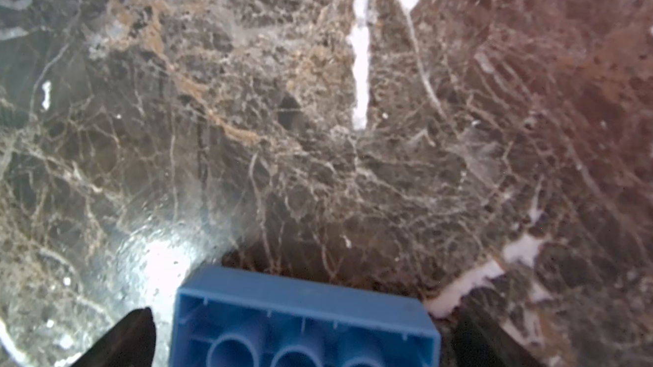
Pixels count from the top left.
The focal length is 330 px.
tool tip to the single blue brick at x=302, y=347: 1.2 centimeters.
